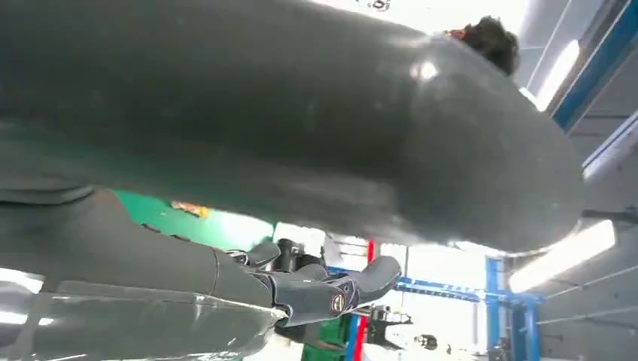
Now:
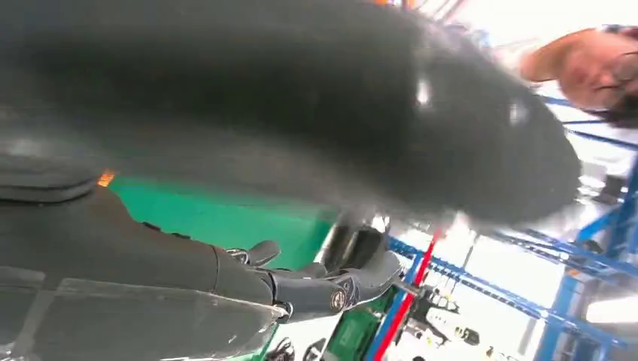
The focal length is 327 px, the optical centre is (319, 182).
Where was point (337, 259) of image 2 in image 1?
hidden
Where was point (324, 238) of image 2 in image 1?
hidden
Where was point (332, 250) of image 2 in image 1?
hidden
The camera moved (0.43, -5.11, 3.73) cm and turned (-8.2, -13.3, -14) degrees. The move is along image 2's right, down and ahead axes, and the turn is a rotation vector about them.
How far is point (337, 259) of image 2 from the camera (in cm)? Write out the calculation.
In image 1: hidden, so can't triangulate
Depth by eye ≈ 91.1 cm
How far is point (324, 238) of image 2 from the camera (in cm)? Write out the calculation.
In image 1: hidden, so can't triangulate
Depth by eye ≈ 95.1 cm
